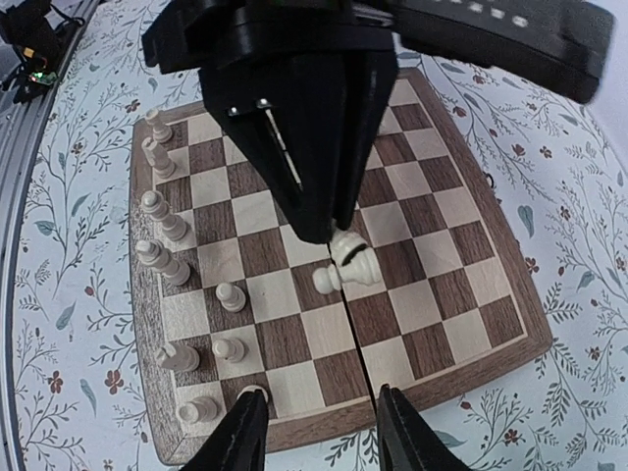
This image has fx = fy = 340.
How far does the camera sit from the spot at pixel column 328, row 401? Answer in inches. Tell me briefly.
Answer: Somewhere near 7.2 inches.
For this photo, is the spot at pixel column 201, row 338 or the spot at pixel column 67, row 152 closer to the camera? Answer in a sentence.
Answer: The spot at pixel column 201, row 338 is the nearer one.
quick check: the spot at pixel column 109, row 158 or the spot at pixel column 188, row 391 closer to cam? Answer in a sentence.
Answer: It looks like the spot at pixel column 188, row 391 is nearer.
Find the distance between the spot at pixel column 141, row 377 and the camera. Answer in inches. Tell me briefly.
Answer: 7.3 inches or so.
